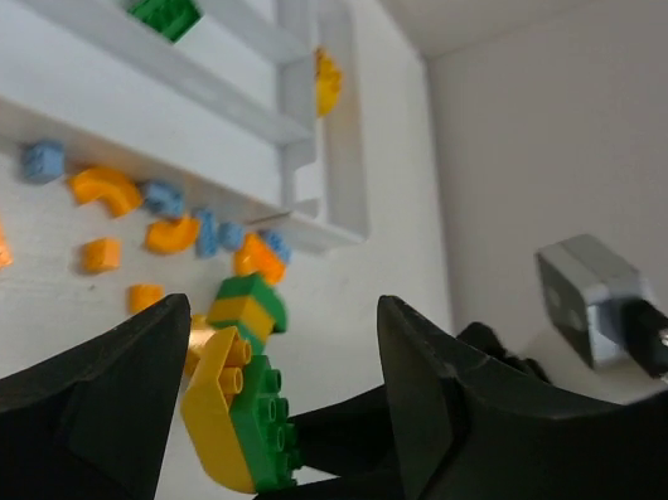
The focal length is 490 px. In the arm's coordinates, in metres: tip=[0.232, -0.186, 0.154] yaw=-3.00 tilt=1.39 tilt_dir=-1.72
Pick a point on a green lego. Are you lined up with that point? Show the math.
Green lego: at (260, 413)
Spot straight below the gripper: (21, 348)
Gap right in the picture ≈ 0.031 m
Gap up in the picture ≈ -0.031 m
Picture right, in the arm's axes = (cos(yaw), sin(yaw)) = (cos(-3.00), sin(-3.00)) = (-0.990, -0.141)
Picture up, in the arm's axes = (-sin(yaw), cos(yaw)) = (0.141, -0.990)
Move = gap right × picture right + gap up × picture up = 0.031 × (-0.990, -0.141) + (-0.031) × (0.141, -0.990) = (-0.035, 0.026) m
New position = tip + move = (0.232, -0.186) + (-0.035, 0.026) = (0.197, -0.160) m
Distance to move = √((-0.035)² + 0.026²) = 0.044 m
Lined up (within 0.02 m)? 0.044 ≥ 0.02, so no
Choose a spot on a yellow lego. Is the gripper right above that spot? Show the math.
Yellow lego: at (214, 383)
Spot straight below the gripper: (21, 348)
Gap right in the picture ≈ 0.009 m
Gap up in the picture ≈ -0.021 m
Picture right, in the arm's axes = (cos(yaw), sin(yaw)) = (cos(-3.00), sin(-3.00)) = (-0.990, -0.141)
Picture up, in the arm's axes = (-sin(yaw), cos(yaw)) = (0.141, -0.990)
Move = gap right × picture right + gap up × picture up = 0.009 × (-0.990, -0.141) + (-0.021) × (0.141, -0.990) = (-0.012, 0.020) m
New position = tip + move = (0.232, -0.186) + (-0.012, 0.020) = (0.220, -0.166) m
Distance to move = √((-0.012)² + 0.020²) = 0.023 m
Lined up (within 0.02 m)? 0.023 ≥ 0.02, so no
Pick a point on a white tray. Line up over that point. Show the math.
White tray: at (42, 56)
Spot straight below the gripper: (21, 348)
Gap right in the picture ≈ -0.022 m, ignoring height (the point only appears right of the landing spot because of the viewpoint)
Gap up in the picture ≈ 0.150 m
Picture right, in the arm's axes = (cos(yaw), sin(yaw)) = (cos(-3.00), sin(-3.00)) = (-0.990, -0.141)
Picture up, in the arm's axes = (-sin(yaw), cos(yaw)) = (0.141, -0.990)
Move = gap right × picture right + gap up × picture up = -0.022 × (-0.990, -0.141) + 0.150 × (0.141, -0.990) = (0.043, -0.145) m
New position = tip + move = (0.232, -0.186) + (0.043, -0.145) = (0.275, -0.331) m
Distance to move = √(0.043² + (-0.145)²) = 0.151 m
Already lined up (within 0.02 m)? 0.151 ≥ 0.02, so no
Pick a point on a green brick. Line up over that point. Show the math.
Green brick: at (168, 10)
Spot straight below the gripper: (21, 348)
Gap right in the picture ≈ 0.041 m
Gap up in the picture ≈ 0.226 m
Picture right, in the arm's axes = (cos(yaw), sin(yaw)) = (cos(-3.00), sin(-3.00)) = (-0.990, -0.141)
Picture up, in the arm's axes = (-sin(yaw), cos(yaw)) = (0.141, -0.990)
Move = gap right × picture right + gap up × picture up = 0.041 × (-0.990, -0.141) + 0.226 × (0.141, -0.990) = (-0.009, -0.230) m
New position = tip + move = (0.232, -0.186) + (-0.009, -0.230) = (0.223, -0.416) m
Distance to move = √((-0.009)² + (-0.230)²) = 0.230 m
Already lined up (within 0.02 m)? 0.230 ≥ 0.02, so no
